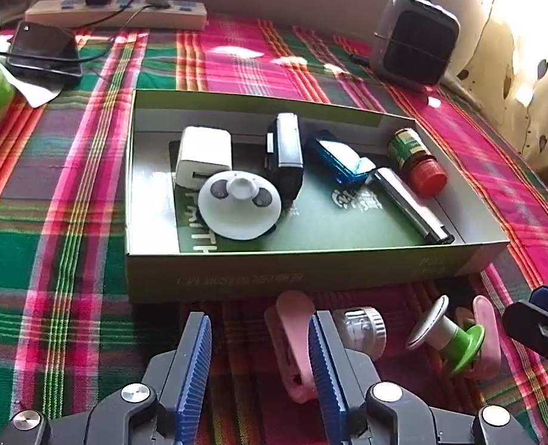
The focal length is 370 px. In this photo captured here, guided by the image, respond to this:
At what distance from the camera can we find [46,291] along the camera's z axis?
15.1 cm

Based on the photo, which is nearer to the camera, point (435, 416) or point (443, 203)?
point (435, 416)

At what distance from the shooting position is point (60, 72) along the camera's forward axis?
26.2 cm

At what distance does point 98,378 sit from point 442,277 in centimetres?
21.0

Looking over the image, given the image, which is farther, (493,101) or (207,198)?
(493,101)

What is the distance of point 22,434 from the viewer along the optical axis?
0.054 meters

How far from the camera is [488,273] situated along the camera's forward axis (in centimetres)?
24.7

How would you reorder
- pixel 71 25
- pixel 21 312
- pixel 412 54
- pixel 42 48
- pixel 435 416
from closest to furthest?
pixel 435 416
pixel 21 312
pixel 42 48
pixel 71 25
pixel 412 54

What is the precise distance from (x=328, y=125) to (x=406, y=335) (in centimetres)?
17.7

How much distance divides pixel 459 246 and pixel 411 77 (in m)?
0.371

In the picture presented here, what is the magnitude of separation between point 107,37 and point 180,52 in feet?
0.356

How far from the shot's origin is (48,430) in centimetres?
6.0

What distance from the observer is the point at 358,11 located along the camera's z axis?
599mm

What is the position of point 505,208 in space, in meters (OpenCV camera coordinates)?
(0.241, -0.015, 0.328)

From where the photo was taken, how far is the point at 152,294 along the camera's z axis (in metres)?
0.154

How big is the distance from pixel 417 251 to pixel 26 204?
0.223 m

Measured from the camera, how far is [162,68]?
33.3 cm

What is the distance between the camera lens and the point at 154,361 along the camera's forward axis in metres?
0.088

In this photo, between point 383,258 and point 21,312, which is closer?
point 21,312

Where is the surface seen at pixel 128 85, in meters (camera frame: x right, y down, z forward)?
(-0.126, -0.121, 0.289)

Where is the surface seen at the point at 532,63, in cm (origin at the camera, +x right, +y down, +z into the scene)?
(50.8, -31.1, 54.0)

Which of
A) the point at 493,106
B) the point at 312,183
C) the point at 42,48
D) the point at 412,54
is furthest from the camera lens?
the point at 493,106

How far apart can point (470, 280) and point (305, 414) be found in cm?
16.2
